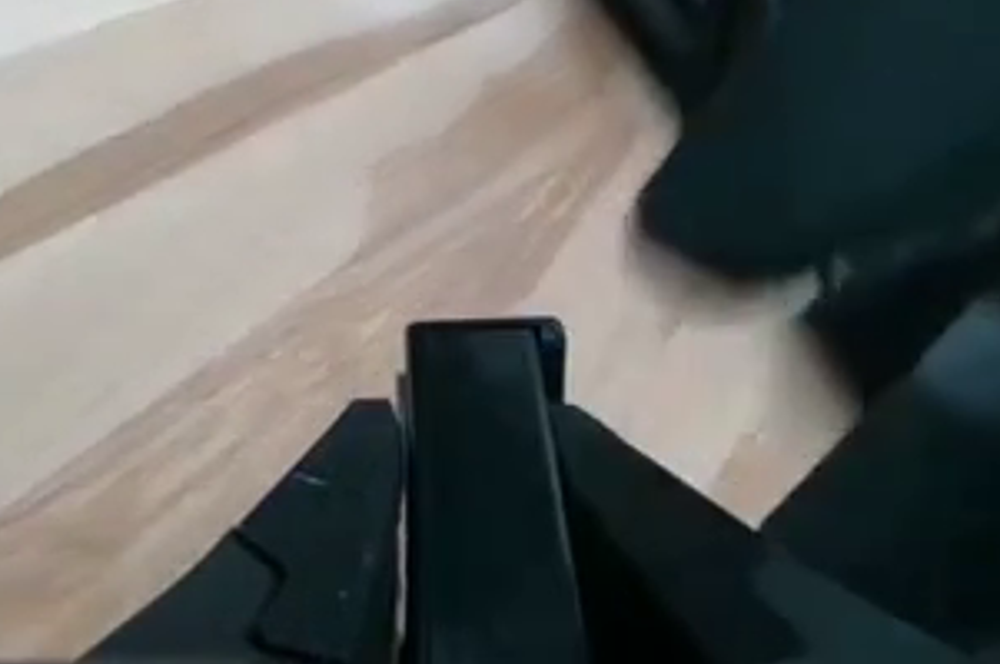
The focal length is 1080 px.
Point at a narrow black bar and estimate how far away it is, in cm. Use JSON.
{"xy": [486, 410], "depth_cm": 9.8}
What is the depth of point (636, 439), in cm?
34.9
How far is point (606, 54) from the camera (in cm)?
45.1
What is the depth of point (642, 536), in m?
0.08
